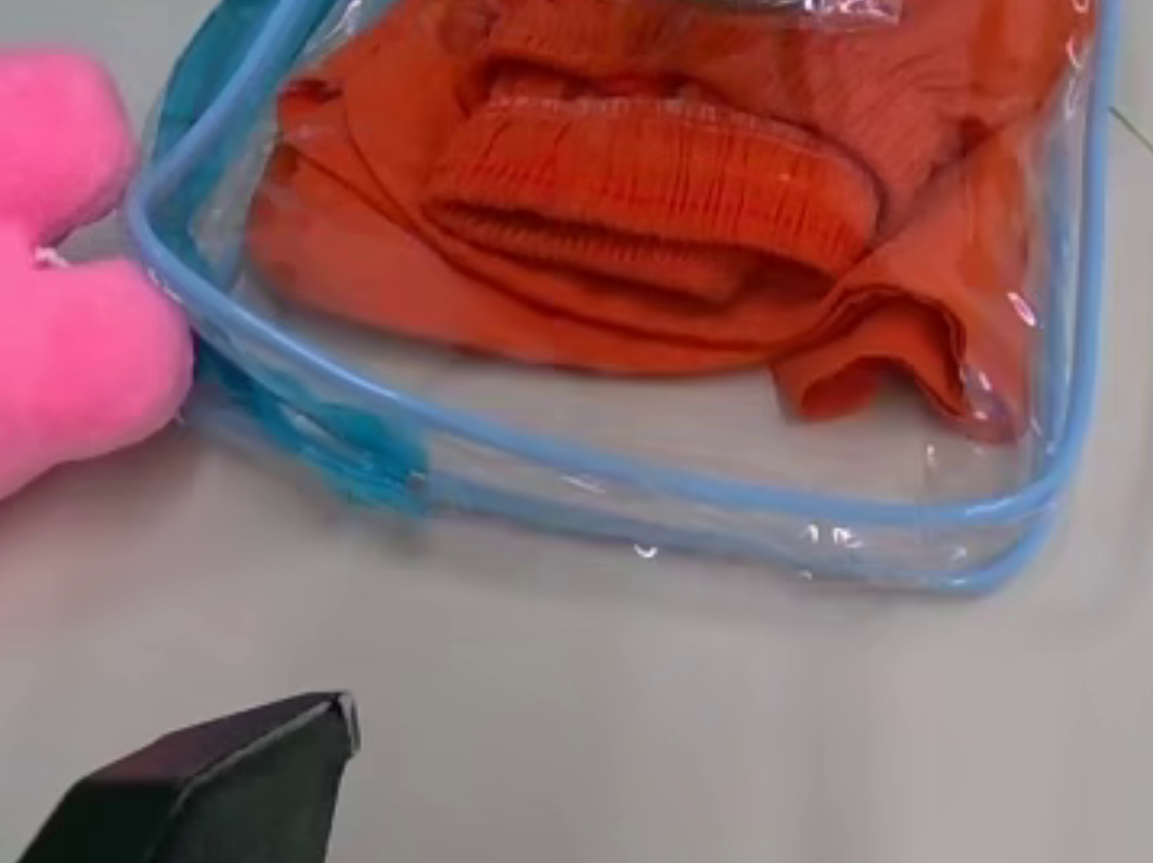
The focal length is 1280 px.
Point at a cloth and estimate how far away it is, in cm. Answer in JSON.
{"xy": [549, 169], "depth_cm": 26.1}
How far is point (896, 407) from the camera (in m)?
0.276
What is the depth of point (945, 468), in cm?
27.2
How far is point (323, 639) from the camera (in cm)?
24.3
